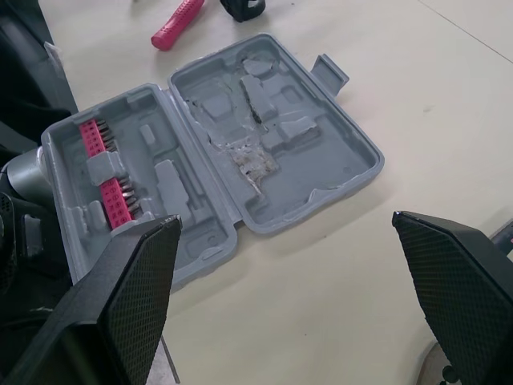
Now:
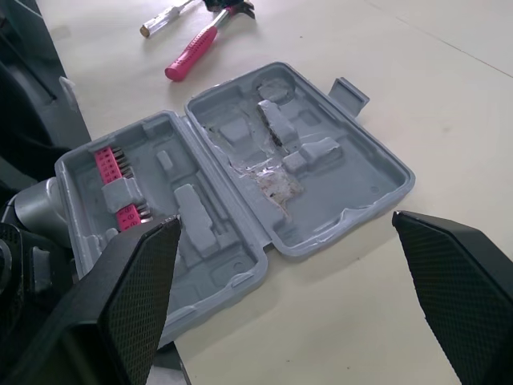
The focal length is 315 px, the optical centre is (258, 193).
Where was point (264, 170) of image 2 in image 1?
[243, 147]
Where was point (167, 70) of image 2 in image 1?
[153, 38]
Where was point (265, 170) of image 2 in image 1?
[244, 147]
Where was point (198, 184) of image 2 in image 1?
[178, 160]
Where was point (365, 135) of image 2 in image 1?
[342, 116]
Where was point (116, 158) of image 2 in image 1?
[100, 131]
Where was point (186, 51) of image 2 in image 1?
[173, 18]
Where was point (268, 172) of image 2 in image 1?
[246, 149]
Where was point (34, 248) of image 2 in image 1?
[26, 216]
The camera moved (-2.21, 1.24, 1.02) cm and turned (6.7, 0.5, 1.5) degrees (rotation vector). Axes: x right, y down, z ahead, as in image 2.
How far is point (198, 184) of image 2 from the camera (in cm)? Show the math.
Match in image 1: (178, 160)
Lens distortion: small
Corrected for the turn = (178, 160) rotated by (-6.7, -0.5, -1.5) degrees = (175, 199)
Shift in x = 175 - 198 = -23 px
Pixels from centre = 175 - 258 = -83 px
Depth = (focal length * move right - pixels from centre * move ahead) / shift = (315 * (-2.21) - (-83) * 1.02) / (-23) = (-696.15 - (-84.66)) / (-23) = -611.49 / (-23) = 26.6 cm
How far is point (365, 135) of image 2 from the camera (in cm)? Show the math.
Match in image 1: (342, 116)
Lens distortion: small
Corrected for the turn = (342, 116) rotated by (-6.7, -0.5, -1.5) degrees = (336, 152)
Shift in x = 336 - 365 = -29 px
Pixels from centre = 336 - 258 = 78 px
Depth = (focal length * move right - pixels from centre * move ahead) / shift = (315 * (-2.21) - 78 * 1.02) / (-29) = (-696.15 - 79.56) / (-29) = -775.71 / (-29) = 26.7 cm
